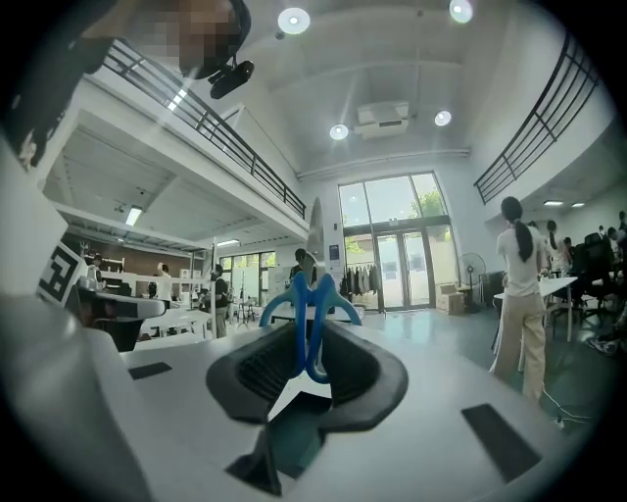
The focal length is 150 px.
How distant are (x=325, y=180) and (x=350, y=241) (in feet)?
7.658

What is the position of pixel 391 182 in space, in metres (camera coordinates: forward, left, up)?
(4.375, -2.681, 2.184)

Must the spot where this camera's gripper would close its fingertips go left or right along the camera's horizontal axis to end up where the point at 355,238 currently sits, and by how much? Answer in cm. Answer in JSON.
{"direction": "right", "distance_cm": 134.8}

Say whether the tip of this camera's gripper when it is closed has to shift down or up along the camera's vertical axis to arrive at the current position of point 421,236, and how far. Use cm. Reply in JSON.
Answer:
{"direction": "up", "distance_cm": 38.4}

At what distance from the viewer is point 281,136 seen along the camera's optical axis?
3837 millimetres

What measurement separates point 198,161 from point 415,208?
17.359 ft

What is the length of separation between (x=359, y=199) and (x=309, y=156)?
8.255ft

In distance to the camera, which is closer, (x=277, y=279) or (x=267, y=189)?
(x=267, y=189)

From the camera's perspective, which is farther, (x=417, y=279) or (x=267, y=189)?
(x=417, y=279)

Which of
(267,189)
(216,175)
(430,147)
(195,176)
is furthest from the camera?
(430,147)

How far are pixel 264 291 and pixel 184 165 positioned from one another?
15.550ft

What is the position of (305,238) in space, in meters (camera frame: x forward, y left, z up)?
(4.248, 0.183, 0.265)

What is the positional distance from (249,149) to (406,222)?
4.493 meters

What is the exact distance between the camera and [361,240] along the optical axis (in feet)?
14.302

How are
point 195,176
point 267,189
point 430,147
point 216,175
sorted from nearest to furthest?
point 195,176, point 216,175, point 267,189, point 430,147

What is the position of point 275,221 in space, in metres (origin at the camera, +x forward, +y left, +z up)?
(2.927, 0.725, 0.545)

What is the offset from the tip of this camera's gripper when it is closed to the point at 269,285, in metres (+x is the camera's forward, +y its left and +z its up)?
(4.327, 1.288, -1.128)

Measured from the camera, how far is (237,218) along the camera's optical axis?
3239mm

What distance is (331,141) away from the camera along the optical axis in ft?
14.546

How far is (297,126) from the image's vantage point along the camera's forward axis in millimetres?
3883

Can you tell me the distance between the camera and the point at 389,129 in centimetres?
323.0

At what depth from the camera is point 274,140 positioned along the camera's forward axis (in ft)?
11.793

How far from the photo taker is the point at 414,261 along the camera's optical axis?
3.758 m

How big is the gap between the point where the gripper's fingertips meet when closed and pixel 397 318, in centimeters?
407.5

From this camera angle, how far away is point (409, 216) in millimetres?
3996

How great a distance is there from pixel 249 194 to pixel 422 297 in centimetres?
491.2

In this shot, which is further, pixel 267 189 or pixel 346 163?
pixel 346 163
